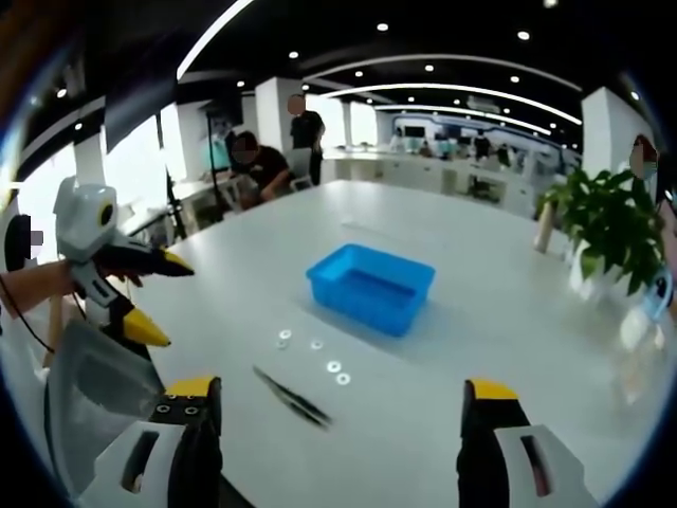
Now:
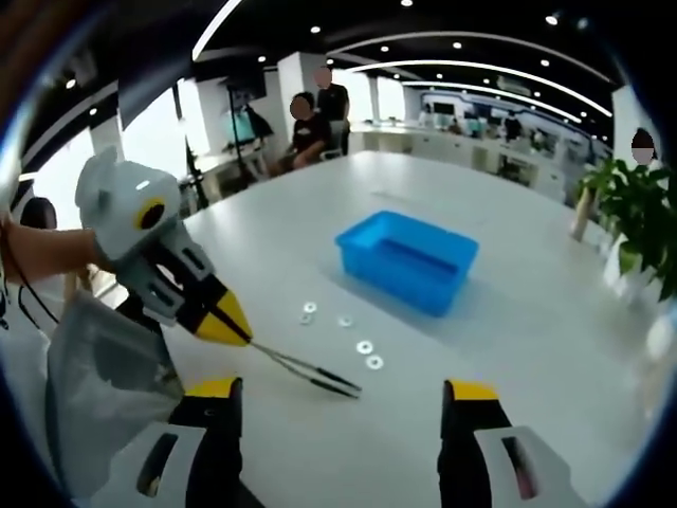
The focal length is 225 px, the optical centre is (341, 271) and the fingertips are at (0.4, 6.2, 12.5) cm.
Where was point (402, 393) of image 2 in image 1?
[369, 405]
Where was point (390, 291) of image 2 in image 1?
[356, 317]
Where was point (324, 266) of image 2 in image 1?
[296, 296]
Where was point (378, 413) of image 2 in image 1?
[348, 427]
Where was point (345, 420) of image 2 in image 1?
[319, 432]
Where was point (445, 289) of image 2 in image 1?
[405, 312]
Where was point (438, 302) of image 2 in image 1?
[398, 324]
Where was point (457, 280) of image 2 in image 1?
[416, 303]
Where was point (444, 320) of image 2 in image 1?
[405, 339]
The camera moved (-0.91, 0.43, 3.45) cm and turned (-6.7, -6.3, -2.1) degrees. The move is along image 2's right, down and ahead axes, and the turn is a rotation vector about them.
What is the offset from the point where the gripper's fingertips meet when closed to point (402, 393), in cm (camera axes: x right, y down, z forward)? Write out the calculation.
Same point in image 1: (369, 405)
Lens distortion: too large to triangulate
Depth ≈ 18.6 cm
Right of the camera ≈ 5.8 cm
Down from the camera ≈ 11.6 cm
From the fingertips = (right, down, depth) - fingertips = (5.8, 11.6, 18.6) - (0.4, 6.2, 12.5) = (5.4, 5.4, 6.1) cm
Between the fingers? no
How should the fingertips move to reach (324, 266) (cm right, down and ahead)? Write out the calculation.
Same point in image 1: (296, 296)
Lens distortion: small
Without the rotation = (296, 296) rotated by (6.7, 6.3, 2.1) degrees = (321, 268)
Shift in x = 321 - 324 = -3 px, too small to triangulate
Depth ≈ 34.6 cm
Right of the camera = (x - centre x) · depth / focal length = (324 - 341) · 34.6 / 225 = -2.6 cm
Down from the camera = (y - centre y) · depth / focal length = (266 - 271) · 34.6 / 225 = -0.8 cm
From the fingertips = (right, down, depth) - fingertips = (-2.6, -0.8, 34.6) - (0.4, 6.2, 12.5) = (-3.0, -7.0, 22.1) cm
Between the fingers? no
